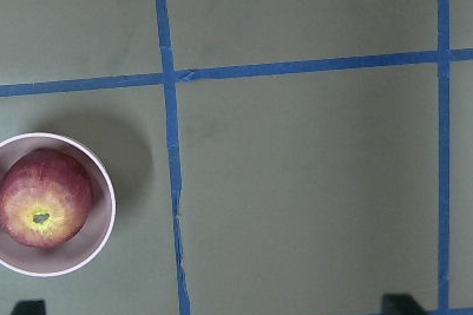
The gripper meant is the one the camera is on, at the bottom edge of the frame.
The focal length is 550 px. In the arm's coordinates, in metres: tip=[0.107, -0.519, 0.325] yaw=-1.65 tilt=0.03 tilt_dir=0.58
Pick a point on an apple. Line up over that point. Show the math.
Apple: pixel (45, 188)
Where the gripper would land: (192, 147)
Gap right in the image: about -0.118 m
Gap up in the image: about -0.021 m
Image right, in the arm's axes = (cos(yaw), sin(yaw)) = (cos(-1.65), sin(-1.65)) = (-0.079, -0.997)
Image up, in the arm's axes = (-sin(yaw), cos(yaw)) = (0.997, -0.079)
Move = gap right * image right + gap up * image up = -0.118 * (-0.079, -0.997) + (-0.021) * (0.997, -0.079) = (-0.012, 0.119) m
New position = tip + move = (0.107, -0.519) + (-0.012, 0.119) = (0.095, -0.400) m
Length of the move = sqrt((-0.012)^2 + 0.119^2) = 0.120 m
Lined up before moving (within 0.02 m)? 0.120 >= 0.02, so no
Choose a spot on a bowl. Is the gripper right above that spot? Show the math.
Bowl: pixel (32, 261)
Where the gripper would land: (192, 147)
Gap right in the image: about -0.137 m
Gap up in the image: about -0.089 m
Image right, in the arm's axes = (cos(yaw), sin(yaw)) = (cos(-1.65), sin(-1.65)) = (-0.079, -0.997)
Image up, in the arm's axes = (-sin(yaw), cos(yaw)) = (0.997, -0.079)
Move = gap right * image right + gap up * image up = -0.137 * (-0.079, -0.997) + (-0.089) * (0.997, -0.079) = (-0.078, 0.144) m
New position = tip + move = (0.107, -0.519) + (-0.078, 0.144) = (0.029, -0.375) m
Length of the move = sqrt((-0.078)^2 + 0.144^2) = 0.164 m
Lined up (within 0.02 m)? 0.164 >= 0.02, so no
